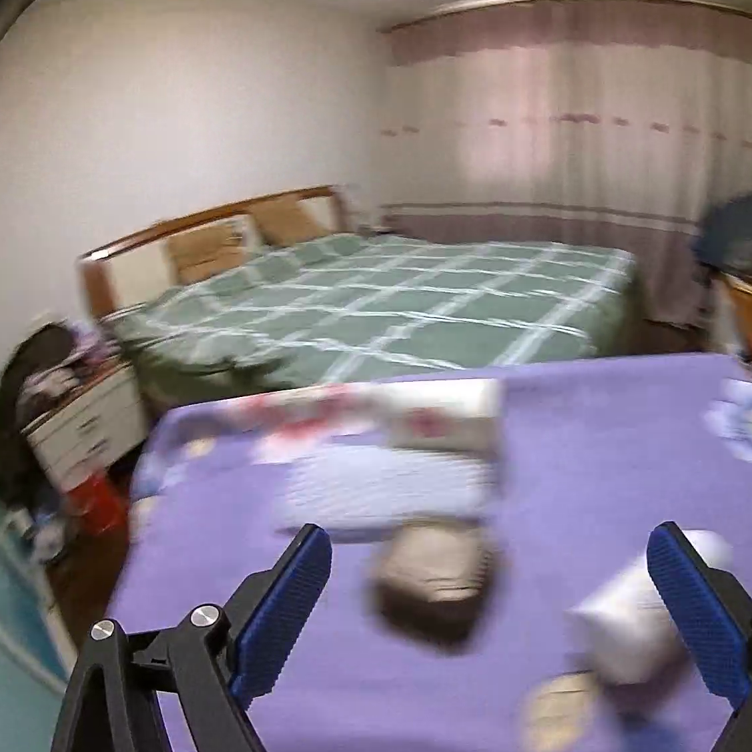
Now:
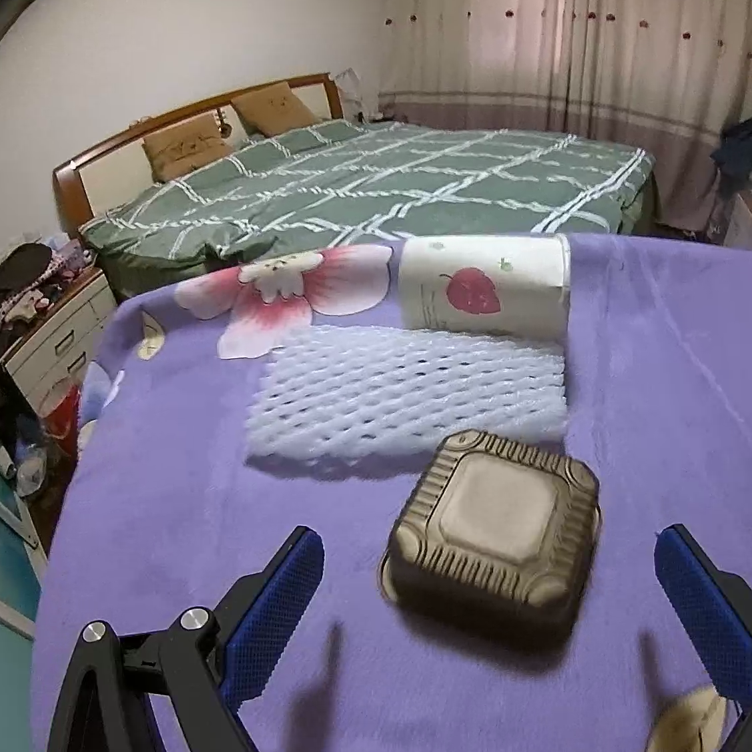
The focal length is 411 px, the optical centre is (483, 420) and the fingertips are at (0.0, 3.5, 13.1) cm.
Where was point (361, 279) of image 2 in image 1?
[359, 408]
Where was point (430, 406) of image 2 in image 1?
[401, 498]
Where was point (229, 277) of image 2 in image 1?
[261, 404]
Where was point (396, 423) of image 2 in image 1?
[378, 508]
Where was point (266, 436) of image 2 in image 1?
[290, 516]
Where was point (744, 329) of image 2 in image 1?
[652, 427]
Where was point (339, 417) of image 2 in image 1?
[342, 504]
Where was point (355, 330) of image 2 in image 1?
[352, 448]
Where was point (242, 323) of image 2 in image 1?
[270, 437]
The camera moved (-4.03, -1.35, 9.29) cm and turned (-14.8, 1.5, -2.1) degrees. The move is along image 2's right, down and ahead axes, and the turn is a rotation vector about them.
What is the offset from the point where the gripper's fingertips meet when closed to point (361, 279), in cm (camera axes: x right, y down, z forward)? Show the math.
Match in image 1: (359, 408)
Lens distortion: too large to triangulate
Estimated depth ≈ 24.9 cm
Right of the camera ≈ -8.0 cm
Down from the camera ≈ -9.2 cm
From the fingertips = (right, down, depth) - fingertips = (-8.0, -9.2, 24.9) - (0.0, 3.5, 13.1) = (-8.0, -12.7, 11.8) cm
Would closing now pinch that exact spot? no
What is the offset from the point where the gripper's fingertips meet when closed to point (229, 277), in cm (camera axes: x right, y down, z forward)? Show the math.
Match in image 1: (261, 404)
Lens distortion: too large to triangulate
Estimated depth ≈ 23.7 cm
Right of the camera ≈ -17.9 cm
Down from the camera ≈ -10.1 cm
From the fingertips = (right, down, depth) - fingertips = (-17.9, -10.1, 23.7) - (0.0, 3.5, 13.1) = (-17.9, -13.6, 10.6) cm
Would closing now pinch that exact spot? no
